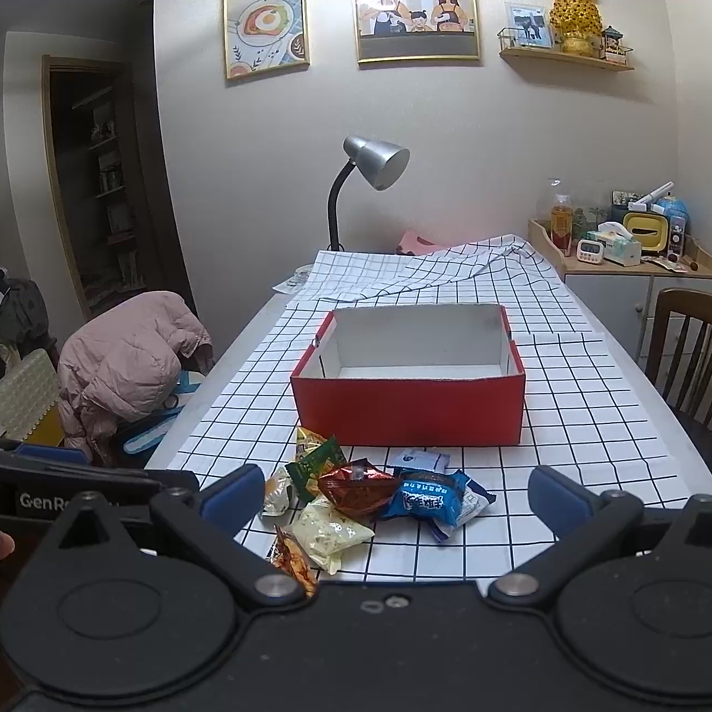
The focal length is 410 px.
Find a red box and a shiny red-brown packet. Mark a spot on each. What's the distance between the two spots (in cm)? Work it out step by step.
Red box: pixel (435, 349), depth: about 67.1 cm
Shiny red-brown packet: pixel (356, 488), depth: about 38.0 cm
Gap across the image: about 18.0 cm
Depth gap = 67.1 - 38.0 = 29.1 cm
Straight-line distance = sqrt(gap across the image^2 + depth gap^2) = sqrt(18.0^2 + 29.1^2) = 34.2 cm
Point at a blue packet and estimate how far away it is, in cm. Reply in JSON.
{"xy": [426, 495], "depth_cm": 38.2}
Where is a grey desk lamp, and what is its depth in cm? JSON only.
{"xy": [380, 161], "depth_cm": 92.9}
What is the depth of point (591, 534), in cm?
7.0
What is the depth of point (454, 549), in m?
0.379
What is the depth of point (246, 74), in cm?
100.5
